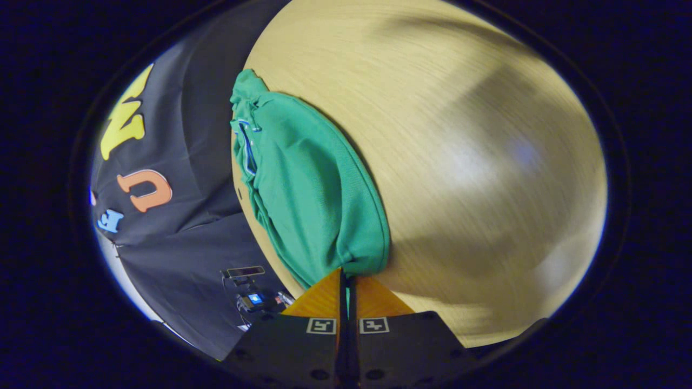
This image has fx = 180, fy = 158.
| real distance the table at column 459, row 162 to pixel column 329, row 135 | 8.2 centimeters |
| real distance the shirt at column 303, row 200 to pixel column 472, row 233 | 13.8 centimeters |
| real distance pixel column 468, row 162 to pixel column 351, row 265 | 11.2 centimeters |
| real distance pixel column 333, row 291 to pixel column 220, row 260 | 110.5 centimeters |
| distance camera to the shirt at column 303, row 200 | 15.8 centimeters |
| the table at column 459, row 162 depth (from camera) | 6.4 centimeters |
